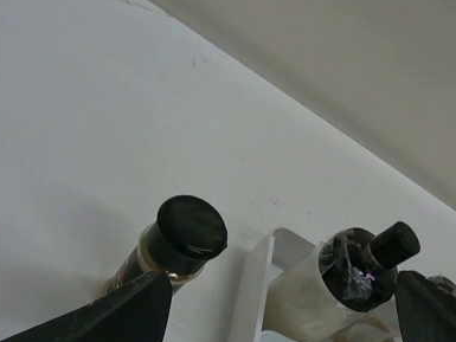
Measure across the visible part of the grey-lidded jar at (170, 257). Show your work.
Physical span ~ 3.8 cm
Opposite edges: (140, 236), (196, 276)
Apparent span = sqrt((196 - 140)**2 + (276 - 236)**2) = 69 px
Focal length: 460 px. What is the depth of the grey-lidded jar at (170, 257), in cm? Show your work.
Depth = focal length * physical span / apparent span = 460 * 3.8 / 69 = 25.3 cm
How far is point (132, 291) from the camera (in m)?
0.123
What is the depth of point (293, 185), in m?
0.514
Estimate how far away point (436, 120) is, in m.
0.668
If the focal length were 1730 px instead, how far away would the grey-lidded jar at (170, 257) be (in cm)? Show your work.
Depth = focal length * physical span / apparent span = 1730 * 3.8 / 69 = 95.3 cm
